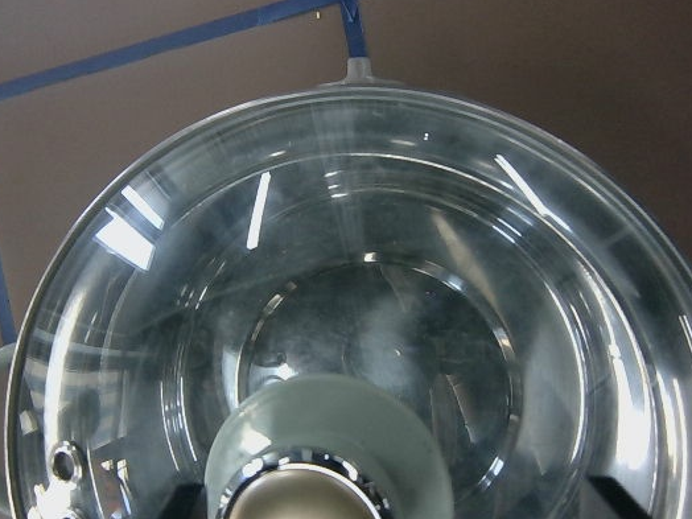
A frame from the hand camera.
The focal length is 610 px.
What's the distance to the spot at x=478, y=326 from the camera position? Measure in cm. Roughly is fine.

Approximately 28 cm.

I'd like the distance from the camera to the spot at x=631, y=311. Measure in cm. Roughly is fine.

Close to 20 cm.

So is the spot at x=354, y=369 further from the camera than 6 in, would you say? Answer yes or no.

Yes.

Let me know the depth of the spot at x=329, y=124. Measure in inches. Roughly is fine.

The spot at x=329, y=124 sits about 8 in away.

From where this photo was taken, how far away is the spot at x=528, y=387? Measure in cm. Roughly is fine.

Around 27 cm.

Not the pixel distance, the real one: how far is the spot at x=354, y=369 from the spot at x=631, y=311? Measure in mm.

Somewhere around 134 mm.

